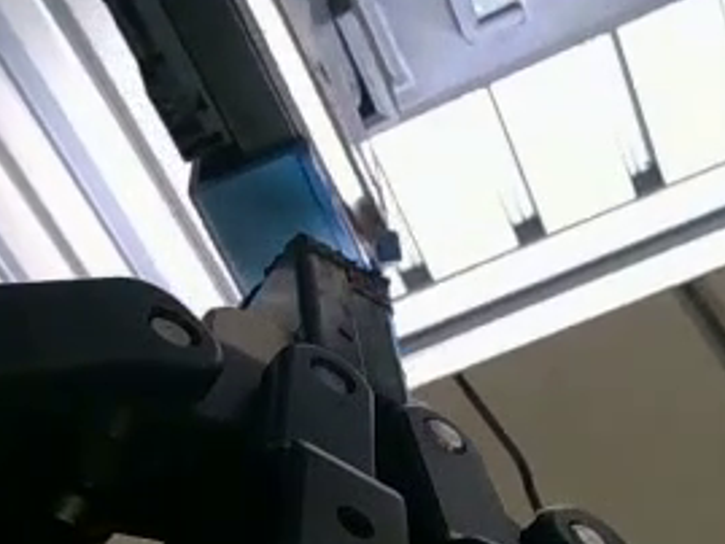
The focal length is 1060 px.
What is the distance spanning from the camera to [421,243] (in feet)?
1.15

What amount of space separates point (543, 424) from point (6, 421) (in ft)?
3.95

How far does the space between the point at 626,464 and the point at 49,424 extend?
1248 mm

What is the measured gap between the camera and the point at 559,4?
30.6cm

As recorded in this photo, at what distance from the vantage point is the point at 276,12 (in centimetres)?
16.3

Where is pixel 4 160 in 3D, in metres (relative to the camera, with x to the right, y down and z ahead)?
(-0.112, -0.035, 0.327)

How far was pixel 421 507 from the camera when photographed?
0.347 feet

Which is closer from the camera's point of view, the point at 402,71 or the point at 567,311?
the point at 402,71

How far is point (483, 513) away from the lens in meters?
0.11

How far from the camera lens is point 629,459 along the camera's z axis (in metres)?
1.27

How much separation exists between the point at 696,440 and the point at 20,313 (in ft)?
4.11

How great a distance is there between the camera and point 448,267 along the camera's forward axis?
1.169 ft

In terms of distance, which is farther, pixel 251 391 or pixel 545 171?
pixel 545 171

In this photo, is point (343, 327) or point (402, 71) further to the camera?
point (402, 71)

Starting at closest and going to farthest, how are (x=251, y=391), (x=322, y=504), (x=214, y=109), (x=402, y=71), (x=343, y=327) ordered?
(x=322, y=504)
(x=251, y=391)
(x=343, y=327)
(x=214, y=109)
(x=402, y=71)

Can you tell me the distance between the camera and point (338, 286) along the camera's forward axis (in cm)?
14.4

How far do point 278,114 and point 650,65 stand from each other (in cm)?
19.4

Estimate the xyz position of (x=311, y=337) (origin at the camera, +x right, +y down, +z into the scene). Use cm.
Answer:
(-0.6, 0.8, 12.8)

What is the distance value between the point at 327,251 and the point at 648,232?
0.23 m

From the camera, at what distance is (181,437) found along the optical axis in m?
0.10

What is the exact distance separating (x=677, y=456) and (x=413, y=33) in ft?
3.49

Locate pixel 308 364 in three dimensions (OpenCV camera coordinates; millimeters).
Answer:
(-6, 10, 114)

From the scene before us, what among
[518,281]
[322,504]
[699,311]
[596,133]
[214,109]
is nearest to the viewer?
[322,504]
